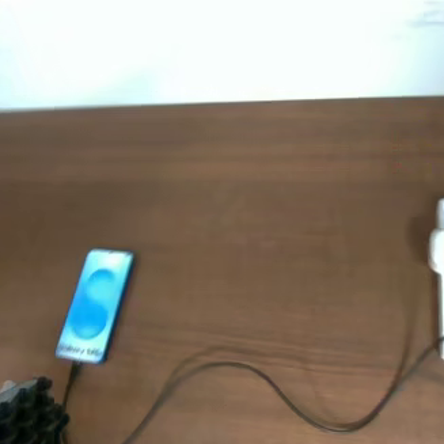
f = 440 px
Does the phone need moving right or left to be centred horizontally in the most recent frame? right
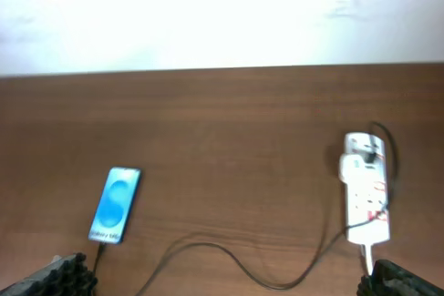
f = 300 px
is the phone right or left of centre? left
